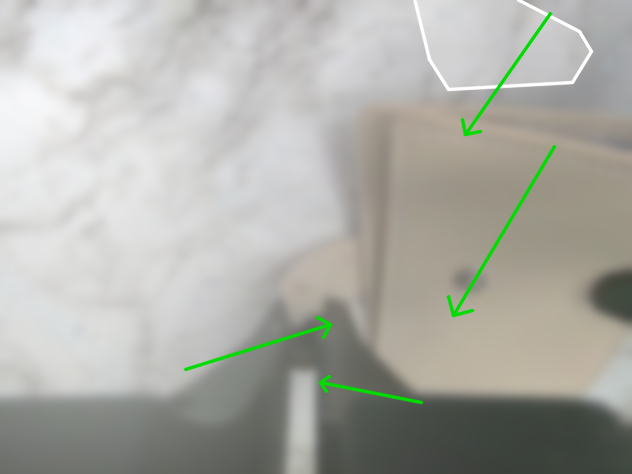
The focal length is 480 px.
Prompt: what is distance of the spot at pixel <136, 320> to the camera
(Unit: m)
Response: 0.142 metres

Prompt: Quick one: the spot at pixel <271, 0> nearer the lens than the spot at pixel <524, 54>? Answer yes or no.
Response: Yes

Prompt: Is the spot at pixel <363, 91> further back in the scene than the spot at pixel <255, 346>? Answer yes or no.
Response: Yes

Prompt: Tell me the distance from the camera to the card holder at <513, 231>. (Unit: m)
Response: 0.128 metres

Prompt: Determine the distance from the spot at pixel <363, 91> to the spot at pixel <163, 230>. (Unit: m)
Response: 0.069 metres

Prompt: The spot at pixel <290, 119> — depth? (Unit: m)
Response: 0.136 metres

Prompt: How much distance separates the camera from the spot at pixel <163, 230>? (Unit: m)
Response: 0.136 metres

